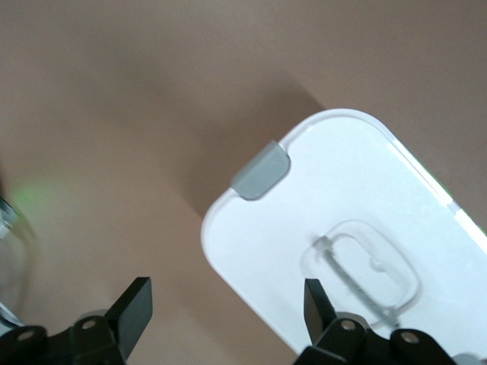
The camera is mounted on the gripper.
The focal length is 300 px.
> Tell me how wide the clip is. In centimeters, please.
3.6cm or so.
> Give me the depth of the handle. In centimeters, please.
The depth is 31.9cm.
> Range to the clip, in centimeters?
Close to 30.2cm.
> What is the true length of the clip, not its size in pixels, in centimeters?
I'd say 6.6cm.
